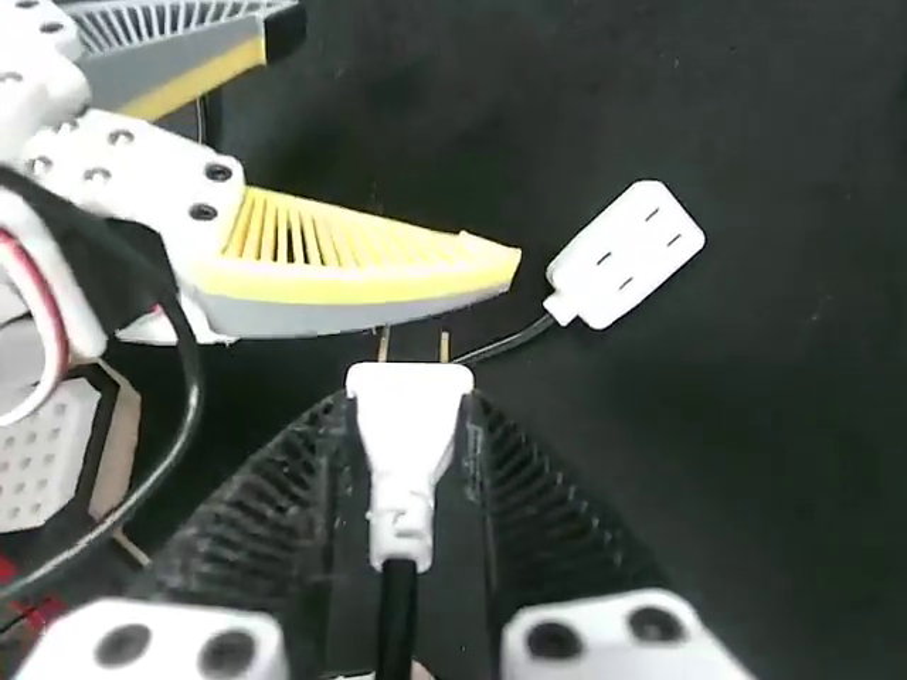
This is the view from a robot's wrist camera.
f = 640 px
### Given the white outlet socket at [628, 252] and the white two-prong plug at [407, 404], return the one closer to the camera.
The white two-prong plug

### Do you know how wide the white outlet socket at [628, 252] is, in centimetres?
Approximately 3.3 cm

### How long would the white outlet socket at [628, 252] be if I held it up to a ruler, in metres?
Approximately 0.058 m

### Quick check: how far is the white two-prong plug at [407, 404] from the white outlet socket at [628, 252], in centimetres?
Approximately 12.3 cm

